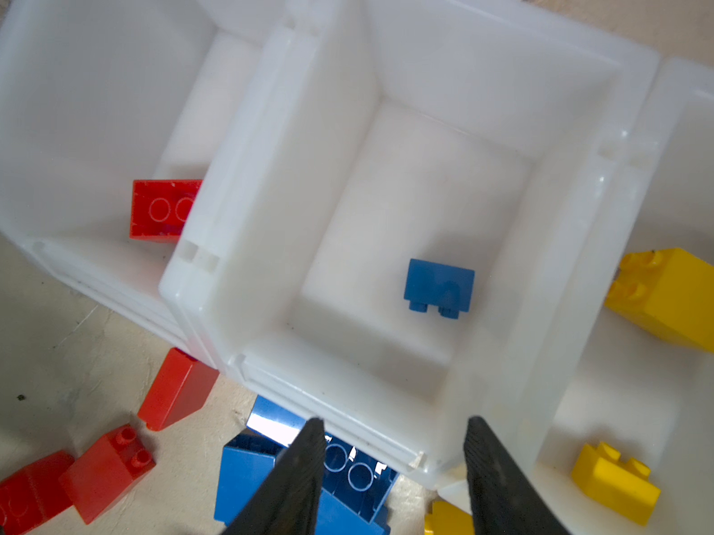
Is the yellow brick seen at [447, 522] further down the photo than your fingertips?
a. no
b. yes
b
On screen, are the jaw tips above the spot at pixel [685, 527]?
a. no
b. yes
b
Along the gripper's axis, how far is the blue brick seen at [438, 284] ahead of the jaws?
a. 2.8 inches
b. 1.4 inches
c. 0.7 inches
a
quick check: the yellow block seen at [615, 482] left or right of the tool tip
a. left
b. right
b
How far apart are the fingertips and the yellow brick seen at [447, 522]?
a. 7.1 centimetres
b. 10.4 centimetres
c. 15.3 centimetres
b
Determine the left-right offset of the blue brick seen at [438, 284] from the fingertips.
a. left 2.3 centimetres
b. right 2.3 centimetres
b
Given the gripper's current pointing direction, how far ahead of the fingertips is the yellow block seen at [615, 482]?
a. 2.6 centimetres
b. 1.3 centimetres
a
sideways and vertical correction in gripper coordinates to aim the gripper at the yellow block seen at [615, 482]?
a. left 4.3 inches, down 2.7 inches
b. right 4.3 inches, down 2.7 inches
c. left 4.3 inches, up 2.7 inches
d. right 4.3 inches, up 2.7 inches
b
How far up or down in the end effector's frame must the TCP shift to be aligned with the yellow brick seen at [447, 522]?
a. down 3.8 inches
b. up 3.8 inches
a
